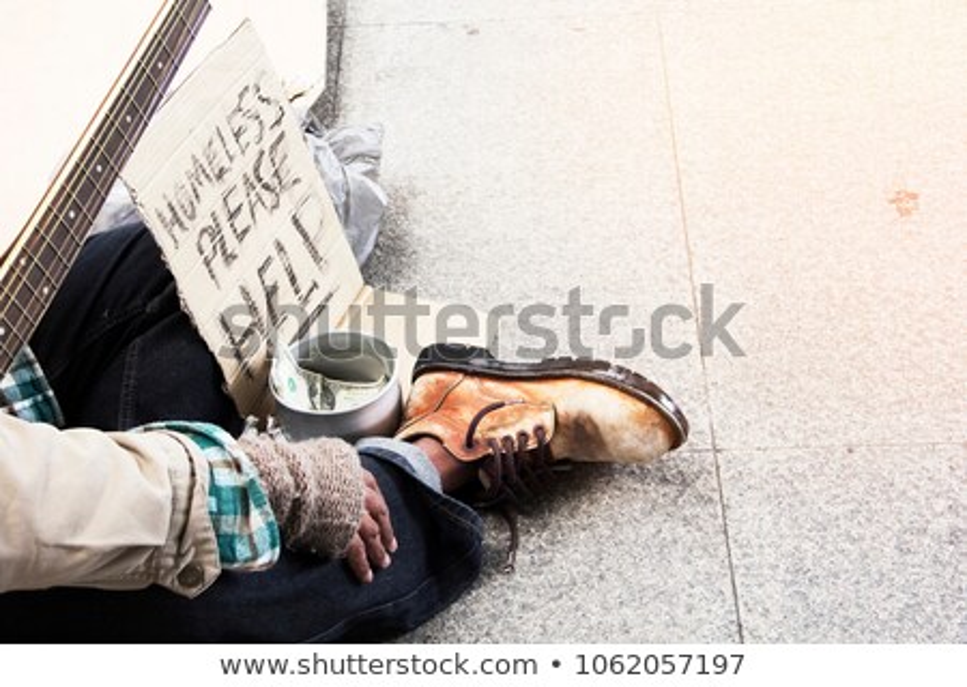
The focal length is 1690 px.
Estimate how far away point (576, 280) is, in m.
2.026
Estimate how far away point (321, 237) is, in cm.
192.7
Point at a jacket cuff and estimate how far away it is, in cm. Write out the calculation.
Location: (188, 527)
Edge pixels: (188, 439), (188, 595)
Span in the image = 595 − 439 = 156 px
Physical span ≈ 13.1 cm
Depth = focal length × physical span / span in the image = 1690 × 13.1 / 156 = 141.9 cm
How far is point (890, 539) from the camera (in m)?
1.719
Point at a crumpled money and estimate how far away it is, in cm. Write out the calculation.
Location: (319, 387)
Edge pixels: (271, 376), (372, 398)
Span in the image = √((372 − 271)² + (398 − 376)²) = 103 px
Physical span ≈ 10.9 cm
Depth = focal length × physical span / span in the image = 1690 × 10.9 / 103 = 178.8 cm
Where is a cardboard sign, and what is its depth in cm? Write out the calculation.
Location: (243, 213)
Edge pixels: (209, 59), (269, 406)
Span in the image = √((269 − 209)² + (406 − 59)²) = 352 px
Physical span ≈ 37.8 cm
Depth = focal length × physical span / span in the image = 1690 × 37.8 / 352 = 181.5 cm
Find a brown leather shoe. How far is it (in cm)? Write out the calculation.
Location: (536, 417)
Edge pixels: (407, 406), (686, 426)
Span in the image = √((686 − 407)² + (426 − 406)²) = 280 px
Physical span ≈ 29.1 cm
Depth = focal length × physical span / span in the image = 1690 × 29.1 / 280 = 175.6 cm
